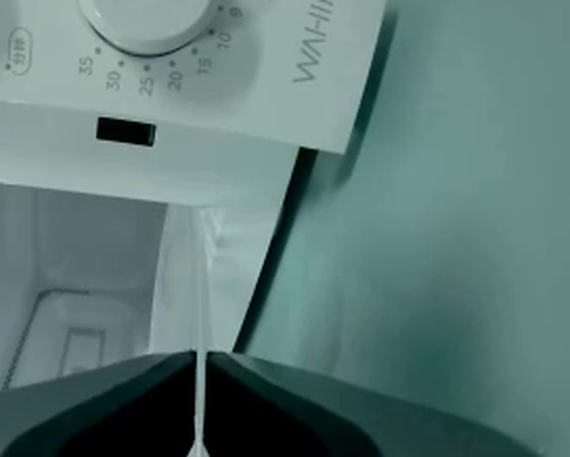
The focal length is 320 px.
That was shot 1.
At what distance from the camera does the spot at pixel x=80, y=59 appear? Looks like 7.4cm.
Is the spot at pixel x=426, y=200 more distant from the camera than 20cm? No.
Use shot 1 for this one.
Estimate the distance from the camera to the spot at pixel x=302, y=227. Depth: 17.5cm.
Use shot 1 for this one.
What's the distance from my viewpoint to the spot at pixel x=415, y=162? It's about 11.3cm away.
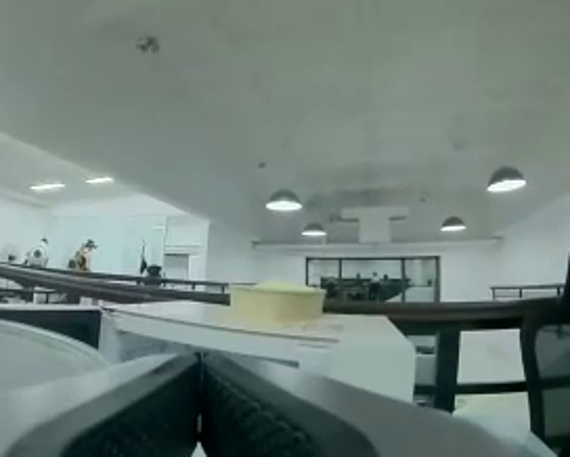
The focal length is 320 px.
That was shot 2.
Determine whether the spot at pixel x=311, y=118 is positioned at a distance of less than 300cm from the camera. No.
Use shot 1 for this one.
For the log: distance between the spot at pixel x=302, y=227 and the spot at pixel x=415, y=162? About 7.6cm, straight-line.
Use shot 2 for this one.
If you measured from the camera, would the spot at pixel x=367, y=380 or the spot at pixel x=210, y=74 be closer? The spot at pixel x=367, y=380 is nearer.
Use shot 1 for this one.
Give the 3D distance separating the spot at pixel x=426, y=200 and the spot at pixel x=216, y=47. Straight line: 8.5cm.
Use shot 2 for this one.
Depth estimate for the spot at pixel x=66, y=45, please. Maybe 222.2cm.
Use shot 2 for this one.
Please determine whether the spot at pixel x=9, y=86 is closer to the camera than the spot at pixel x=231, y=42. Yes.
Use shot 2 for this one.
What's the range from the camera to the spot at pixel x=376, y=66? Estimated at 329.2cm.
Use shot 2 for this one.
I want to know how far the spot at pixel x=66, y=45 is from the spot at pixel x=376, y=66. Close to 323.6cm.
